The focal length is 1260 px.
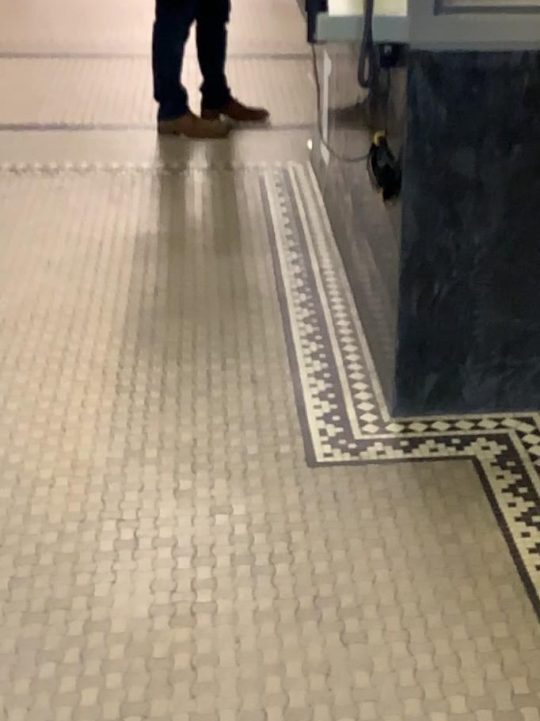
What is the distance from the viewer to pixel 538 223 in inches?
117

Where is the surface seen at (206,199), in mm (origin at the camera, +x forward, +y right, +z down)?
(4778, -242, -612)

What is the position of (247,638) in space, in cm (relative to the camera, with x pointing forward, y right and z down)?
(234, -4, 52)

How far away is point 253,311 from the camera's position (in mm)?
3804

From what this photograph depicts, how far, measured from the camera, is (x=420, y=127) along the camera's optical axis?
9.42 ft

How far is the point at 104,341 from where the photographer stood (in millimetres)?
3602

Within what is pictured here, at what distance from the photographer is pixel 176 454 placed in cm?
299

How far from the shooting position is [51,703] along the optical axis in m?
2.19

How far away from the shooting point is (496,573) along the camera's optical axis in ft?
8.29

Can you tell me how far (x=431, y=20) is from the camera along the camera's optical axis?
2.73m

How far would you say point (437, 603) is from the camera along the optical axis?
2438mm

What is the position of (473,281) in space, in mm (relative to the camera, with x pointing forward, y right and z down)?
(3006, 490, -189)
